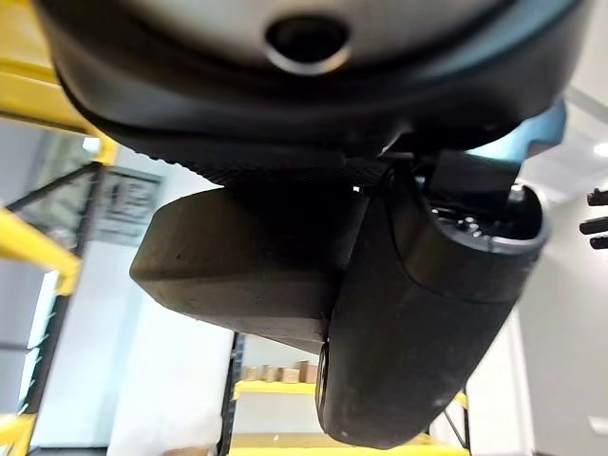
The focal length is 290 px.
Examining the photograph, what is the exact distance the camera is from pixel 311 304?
10.0 centimetres

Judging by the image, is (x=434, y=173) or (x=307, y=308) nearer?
(x=434, y=173)

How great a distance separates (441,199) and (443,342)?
0.03m

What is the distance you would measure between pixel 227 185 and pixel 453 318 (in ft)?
0.27

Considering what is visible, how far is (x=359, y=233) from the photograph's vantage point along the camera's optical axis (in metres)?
0.08

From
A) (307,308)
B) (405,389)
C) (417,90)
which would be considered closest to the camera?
(417,90)

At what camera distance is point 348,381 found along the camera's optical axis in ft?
0.26

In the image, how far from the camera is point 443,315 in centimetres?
6.3

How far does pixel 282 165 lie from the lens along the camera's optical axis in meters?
0.07

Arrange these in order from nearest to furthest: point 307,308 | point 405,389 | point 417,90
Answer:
point 417,90 → point 405,389 → point 307,308

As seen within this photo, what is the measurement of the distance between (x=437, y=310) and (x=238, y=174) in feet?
0.21

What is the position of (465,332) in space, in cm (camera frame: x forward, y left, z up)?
(6.5, -3.4, -2.1)

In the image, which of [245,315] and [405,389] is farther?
[245,315]

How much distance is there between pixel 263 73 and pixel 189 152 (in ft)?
0.09

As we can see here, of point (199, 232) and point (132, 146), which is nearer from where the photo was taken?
point (132, 146)

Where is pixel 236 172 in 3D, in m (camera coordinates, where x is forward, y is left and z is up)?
(0.084, 0.024, 0.020)

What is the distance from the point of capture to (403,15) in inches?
1.76

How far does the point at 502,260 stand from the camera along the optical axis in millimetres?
58

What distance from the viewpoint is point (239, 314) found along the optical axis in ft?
0.40

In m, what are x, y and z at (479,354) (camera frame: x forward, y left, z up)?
(0.070, -0.040, -0.028)

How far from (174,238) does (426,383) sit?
11.0 centimetres

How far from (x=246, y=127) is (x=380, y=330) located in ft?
0.18

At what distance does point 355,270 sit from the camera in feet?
0.25
